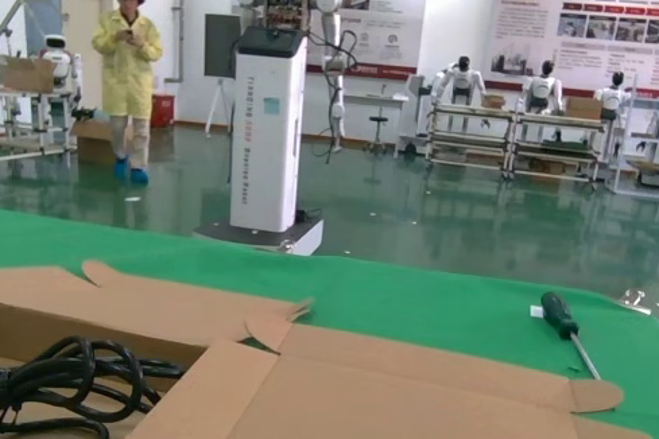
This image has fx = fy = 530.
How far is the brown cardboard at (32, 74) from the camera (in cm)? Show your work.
Actual size ≈ 43.5 cm
Edge pixels: (1, 73), (53, 76)
Apparent size = sqrt((53 - 1)^2 + (76 - 73)^2) = 52 px
Depth = focal length * actual size / apparent size = 530 * 43.5 / 52 = 443.4 cm
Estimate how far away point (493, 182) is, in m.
5.656
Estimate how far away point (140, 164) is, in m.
4.630
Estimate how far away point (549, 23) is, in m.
6.064
